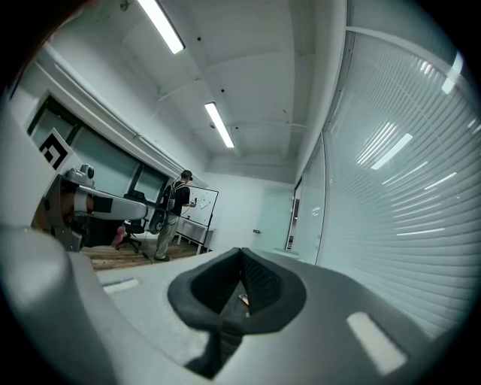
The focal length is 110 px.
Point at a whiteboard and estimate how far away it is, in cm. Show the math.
Location: (199, 214)
Opposite edges: (193, 221), (204, 189)
Size in the image = √((204 - 193)² + (221 - 189)²) = 34 px
True size ≈ 90.7 cm
Depth = focal length × true size / size in the image = 110 × 90.7 / 34 = 293.4 cm
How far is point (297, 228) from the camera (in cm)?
187.3
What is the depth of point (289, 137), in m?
2.685
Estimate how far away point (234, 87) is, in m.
1.827
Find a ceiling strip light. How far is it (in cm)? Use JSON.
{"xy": [211, 107], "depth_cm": 176.8}
